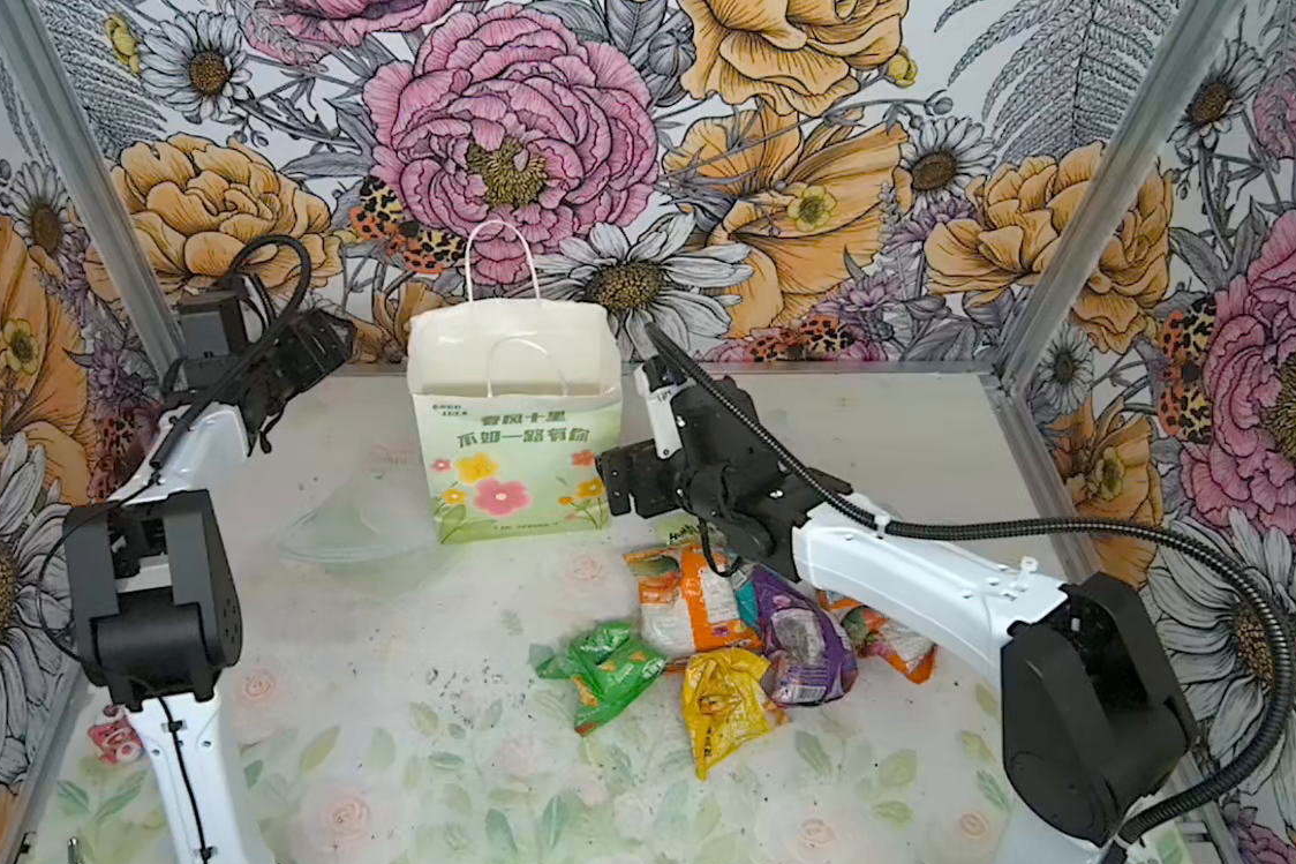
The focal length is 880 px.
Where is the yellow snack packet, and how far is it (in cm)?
(729, 707), 85.3 cm
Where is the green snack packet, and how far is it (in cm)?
(609, 669), 87.2 cm
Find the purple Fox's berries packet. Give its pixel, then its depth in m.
(808, 660), 0.886 m
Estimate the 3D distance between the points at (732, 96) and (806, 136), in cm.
10.4
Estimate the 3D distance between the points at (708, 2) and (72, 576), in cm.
78.9
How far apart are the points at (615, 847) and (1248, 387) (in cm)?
76.5
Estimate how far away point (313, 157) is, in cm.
102.0
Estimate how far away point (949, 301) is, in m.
1.206
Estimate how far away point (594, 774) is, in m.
0.878
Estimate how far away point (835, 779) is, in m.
0.876
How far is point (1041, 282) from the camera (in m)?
1.164
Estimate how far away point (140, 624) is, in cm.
58.5
